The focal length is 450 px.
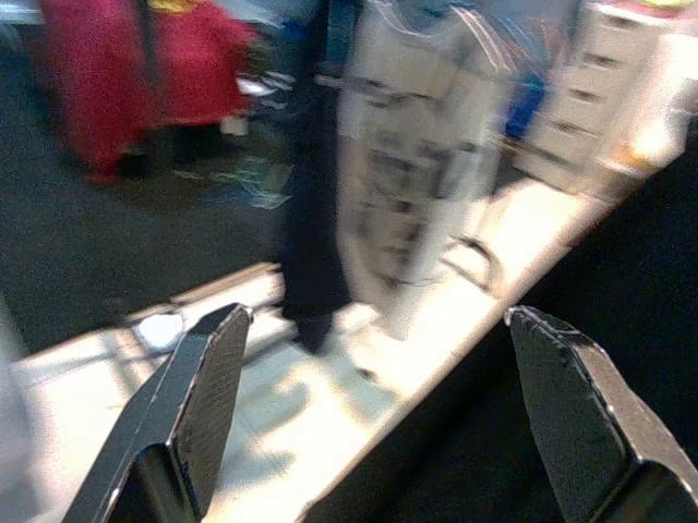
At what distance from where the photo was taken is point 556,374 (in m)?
0.084

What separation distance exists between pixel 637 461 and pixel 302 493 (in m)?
0.922

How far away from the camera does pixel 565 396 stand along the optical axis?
81 mm

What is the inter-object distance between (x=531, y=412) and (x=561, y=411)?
0.013 m

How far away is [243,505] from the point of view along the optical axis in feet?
2.747

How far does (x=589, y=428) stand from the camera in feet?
0.248

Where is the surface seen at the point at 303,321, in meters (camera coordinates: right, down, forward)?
(-0.089, 0.124, 0.862)

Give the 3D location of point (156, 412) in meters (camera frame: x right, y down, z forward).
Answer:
(-0.031, 0.025, 0.071)

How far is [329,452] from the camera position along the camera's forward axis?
0.930 meters

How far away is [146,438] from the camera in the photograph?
0.067 metres

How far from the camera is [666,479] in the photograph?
0.063 metres

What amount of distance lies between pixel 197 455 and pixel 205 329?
0.026 meters

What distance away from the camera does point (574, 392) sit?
7.9cm

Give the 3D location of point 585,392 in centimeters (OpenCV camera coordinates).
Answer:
(4.1, 2.3, 7.6)

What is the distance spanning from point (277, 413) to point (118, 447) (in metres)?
0.970

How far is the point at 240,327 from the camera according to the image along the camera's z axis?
100mm
